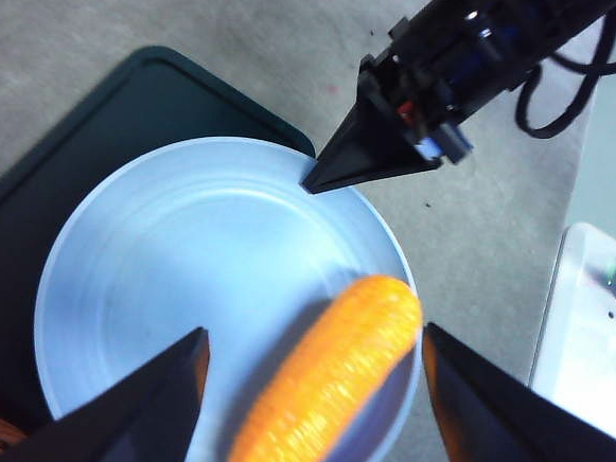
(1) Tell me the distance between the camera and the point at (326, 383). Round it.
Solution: 10 inches
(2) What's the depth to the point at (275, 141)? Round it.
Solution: 15 inches
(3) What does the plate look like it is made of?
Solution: It looks like it is made of smooth plastic.
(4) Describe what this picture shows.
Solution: A long, rounded orange object lies on a light blue plate on a grey surface, with black robot gripper parts in view.
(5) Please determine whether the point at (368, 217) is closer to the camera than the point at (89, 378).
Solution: no
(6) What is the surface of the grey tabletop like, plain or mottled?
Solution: Mottled, with small specks
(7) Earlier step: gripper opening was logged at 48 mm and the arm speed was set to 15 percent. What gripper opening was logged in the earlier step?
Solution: 48 mm
